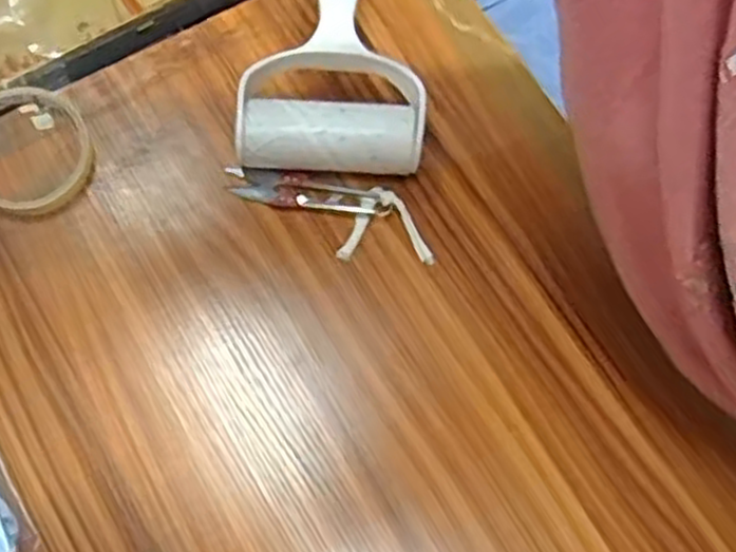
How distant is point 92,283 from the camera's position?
489 mm

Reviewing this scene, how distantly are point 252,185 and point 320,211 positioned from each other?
0.046 metres

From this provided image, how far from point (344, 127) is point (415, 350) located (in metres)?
0.142

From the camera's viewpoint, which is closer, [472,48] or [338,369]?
[338,369]

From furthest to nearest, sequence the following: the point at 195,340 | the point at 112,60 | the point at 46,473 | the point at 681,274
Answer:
the point at 112,60
the point at 195,340
the point at 46,473
the point at 681,274

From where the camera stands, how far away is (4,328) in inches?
18.35

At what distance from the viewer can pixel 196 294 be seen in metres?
0.494

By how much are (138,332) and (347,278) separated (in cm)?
13.0

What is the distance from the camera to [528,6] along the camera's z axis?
1018 mm

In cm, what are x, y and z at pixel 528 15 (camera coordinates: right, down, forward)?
(19.2, -31.6, 101.9)

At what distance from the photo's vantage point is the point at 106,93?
528 millimetres

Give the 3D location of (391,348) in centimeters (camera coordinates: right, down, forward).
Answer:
(1.3, 4.4, 50.2)

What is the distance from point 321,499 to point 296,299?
11.7 cm

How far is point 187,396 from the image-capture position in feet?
1.549

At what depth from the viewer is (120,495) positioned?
1.463 ft

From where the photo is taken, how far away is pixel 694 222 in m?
0.307

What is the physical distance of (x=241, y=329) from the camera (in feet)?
1.597

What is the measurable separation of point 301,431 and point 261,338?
59 mm

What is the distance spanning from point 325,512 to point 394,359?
9.9 cm

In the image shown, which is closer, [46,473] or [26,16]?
[46,473]

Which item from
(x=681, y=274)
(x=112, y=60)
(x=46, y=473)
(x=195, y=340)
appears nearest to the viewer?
(x=681, y=274)

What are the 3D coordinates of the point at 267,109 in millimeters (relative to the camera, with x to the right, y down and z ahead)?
(-61, -101, 494)

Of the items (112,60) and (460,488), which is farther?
(112,60)
